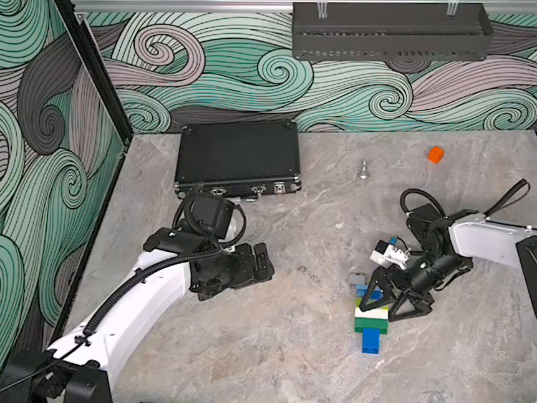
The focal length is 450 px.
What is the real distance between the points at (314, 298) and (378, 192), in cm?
32.0
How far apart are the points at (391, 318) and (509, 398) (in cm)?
24.6
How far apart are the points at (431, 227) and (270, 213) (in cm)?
42.8
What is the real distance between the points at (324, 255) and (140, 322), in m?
0.548
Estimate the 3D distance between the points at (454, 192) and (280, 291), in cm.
48.8
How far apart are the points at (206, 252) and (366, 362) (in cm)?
42.1
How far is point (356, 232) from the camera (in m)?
1.042
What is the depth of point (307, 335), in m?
0.888
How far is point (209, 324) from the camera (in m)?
0.903
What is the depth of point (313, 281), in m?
0.962
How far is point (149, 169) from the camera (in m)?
1.170
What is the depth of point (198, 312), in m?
0.917
